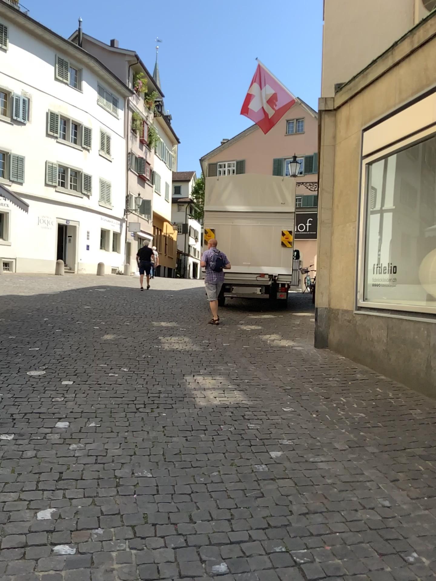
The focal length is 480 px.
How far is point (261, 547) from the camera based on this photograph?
234 cm

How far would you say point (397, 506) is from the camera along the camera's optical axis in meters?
2.81

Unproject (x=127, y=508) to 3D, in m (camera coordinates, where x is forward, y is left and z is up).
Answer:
(2.62, 0.50, -1.19)

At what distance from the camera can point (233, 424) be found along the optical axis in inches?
156

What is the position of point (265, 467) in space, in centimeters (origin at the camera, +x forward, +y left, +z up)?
(322, -31, -119)

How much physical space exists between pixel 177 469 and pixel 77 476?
618 millimetres

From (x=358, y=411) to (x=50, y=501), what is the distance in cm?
282

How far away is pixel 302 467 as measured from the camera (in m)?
3.25

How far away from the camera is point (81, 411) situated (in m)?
4.10

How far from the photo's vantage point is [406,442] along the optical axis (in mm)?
3713

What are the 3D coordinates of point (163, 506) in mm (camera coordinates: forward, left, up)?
(2666, 306, -1200)

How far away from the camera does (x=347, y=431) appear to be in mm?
3922

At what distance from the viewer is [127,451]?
11.0ft

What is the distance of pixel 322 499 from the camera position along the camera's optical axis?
2846mm

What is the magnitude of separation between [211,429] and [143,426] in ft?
1.77
